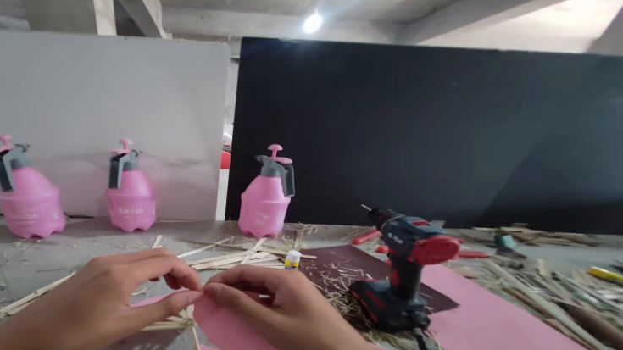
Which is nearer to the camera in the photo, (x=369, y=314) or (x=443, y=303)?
(x=369, y=314)

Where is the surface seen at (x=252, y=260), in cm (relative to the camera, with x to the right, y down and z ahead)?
(-12.1, 25.2, 56.6)

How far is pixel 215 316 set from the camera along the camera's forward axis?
0.178 meters

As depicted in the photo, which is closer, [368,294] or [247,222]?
[368,294]

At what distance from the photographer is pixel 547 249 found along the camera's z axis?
37.94 inches

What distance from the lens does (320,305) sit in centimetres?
19.1

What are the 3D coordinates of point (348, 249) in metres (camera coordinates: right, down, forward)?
(0.095, 0.254, 0.723)

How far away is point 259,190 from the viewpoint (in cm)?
67.2

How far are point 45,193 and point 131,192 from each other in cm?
19.7

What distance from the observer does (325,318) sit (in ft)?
0.595

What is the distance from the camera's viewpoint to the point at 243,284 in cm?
21.4

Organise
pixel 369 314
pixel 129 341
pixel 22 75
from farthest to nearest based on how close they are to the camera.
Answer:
1. pixel 22 75
2. pixel 369 314
3. pixel 129 341

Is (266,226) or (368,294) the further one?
(266,226)

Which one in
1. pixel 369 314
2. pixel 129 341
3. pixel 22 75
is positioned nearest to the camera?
pixel 129 341

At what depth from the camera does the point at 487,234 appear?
1.032 meters

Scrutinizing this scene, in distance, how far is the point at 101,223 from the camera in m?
0.615

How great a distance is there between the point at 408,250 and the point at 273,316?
0.272m

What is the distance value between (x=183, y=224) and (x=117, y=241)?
0.214m

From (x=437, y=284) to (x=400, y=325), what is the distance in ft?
0.664

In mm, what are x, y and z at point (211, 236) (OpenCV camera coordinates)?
(-255, 213, 656)

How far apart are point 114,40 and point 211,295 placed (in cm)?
78.1

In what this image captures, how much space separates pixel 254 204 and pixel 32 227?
0.554 meters

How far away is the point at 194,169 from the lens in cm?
70.4
